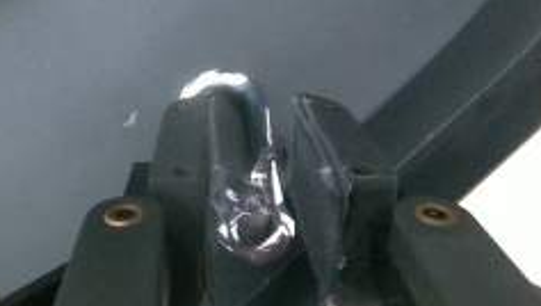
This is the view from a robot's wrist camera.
lens-to-point [311, 37] distance: 0.13 metres
point [311, 37] → point [489, 252] length: 0.07 metres
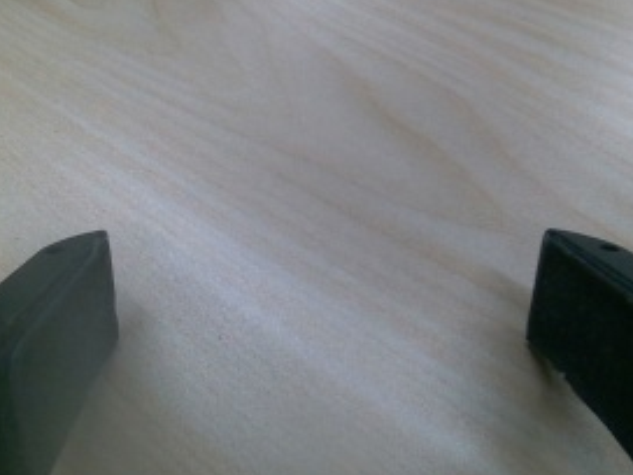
lens-to-point [485, 366] distance: 0.13 metres
point [485, 366] → point [347, 36] length: 0.12 metres
